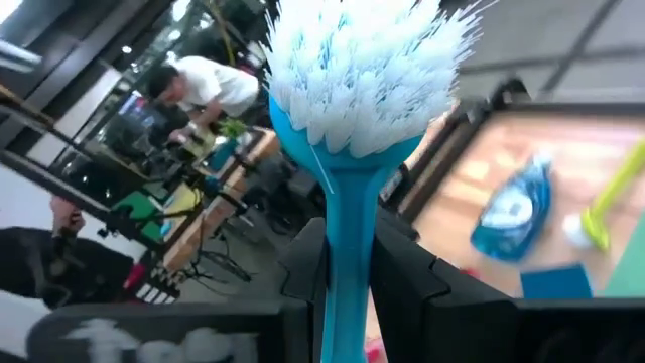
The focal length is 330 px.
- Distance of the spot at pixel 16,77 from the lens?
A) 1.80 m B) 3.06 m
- B)
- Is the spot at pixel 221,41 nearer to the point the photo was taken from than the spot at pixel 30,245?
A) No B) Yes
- A)
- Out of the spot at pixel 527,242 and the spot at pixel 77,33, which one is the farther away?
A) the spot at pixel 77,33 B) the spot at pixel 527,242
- A)
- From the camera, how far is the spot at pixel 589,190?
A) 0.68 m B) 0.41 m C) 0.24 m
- B)
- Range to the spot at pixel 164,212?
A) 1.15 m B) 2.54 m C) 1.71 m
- C)
